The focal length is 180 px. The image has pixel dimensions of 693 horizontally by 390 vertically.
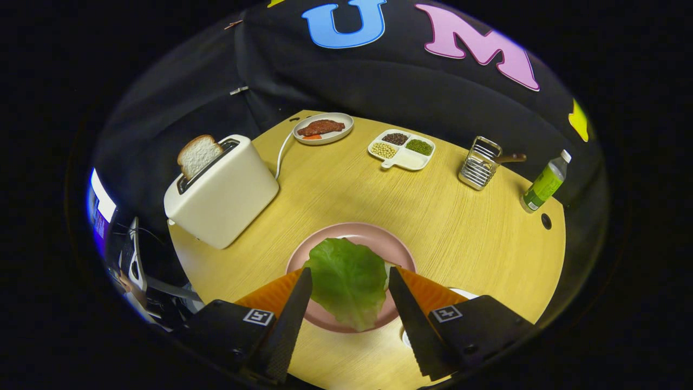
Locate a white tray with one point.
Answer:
[465,293]

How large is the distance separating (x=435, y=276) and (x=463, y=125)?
0.489 metres

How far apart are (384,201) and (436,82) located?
16.93 inches

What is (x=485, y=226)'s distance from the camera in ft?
0.925

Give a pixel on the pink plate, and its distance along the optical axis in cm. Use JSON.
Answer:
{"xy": [379, 241], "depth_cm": 27.8}

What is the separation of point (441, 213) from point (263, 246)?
359 millimetres

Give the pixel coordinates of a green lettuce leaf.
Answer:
[346,281]

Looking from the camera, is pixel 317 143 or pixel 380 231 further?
pixel 317 143

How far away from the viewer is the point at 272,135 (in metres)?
0.586

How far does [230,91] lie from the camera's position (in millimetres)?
591

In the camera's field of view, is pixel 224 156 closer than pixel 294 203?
Yes

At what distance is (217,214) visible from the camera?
0.873 ft

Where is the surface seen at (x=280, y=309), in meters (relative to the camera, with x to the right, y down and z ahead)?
(-0.040, 0.071, 0.078)

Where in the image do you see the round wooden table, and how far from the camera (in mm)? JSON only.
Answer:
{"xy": [335, 184], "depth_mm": 391}

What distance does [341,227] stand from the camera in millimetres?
290

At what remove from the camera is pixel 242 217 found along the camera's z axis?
1.058 feet

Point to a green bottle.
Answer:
(546, 182)

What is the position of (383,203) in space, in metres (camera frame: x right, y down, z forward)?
(0.064, 0.003, 0.347)

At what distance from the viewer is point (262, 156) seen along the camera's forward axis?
500mm

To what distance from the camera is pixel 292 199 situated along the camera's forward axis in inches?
14.89

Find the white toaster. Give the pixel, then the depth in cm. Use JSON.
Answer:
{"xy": [222, 189], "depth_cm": 25.6}

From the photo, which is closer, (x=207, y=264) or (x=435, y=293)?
(x=435, y=293)

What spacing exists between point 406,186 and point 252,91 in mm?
990
